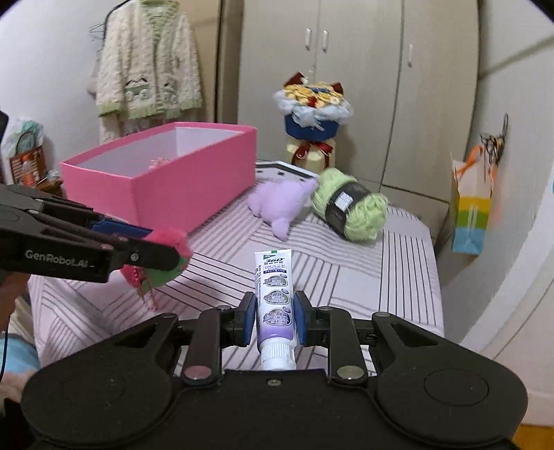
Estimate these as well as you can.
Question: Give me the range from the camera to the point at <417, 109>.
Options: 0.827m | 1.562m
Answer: 0.827m

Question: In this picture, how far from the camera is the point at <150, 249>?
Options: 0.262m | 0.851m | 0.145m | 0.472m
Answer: 0.145m

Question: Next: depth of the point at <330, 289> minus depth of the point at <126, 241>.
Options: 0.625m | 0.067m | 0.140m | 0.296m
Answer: 0.140m

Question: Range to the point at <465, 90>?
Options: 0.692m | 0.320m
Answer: 0.692m

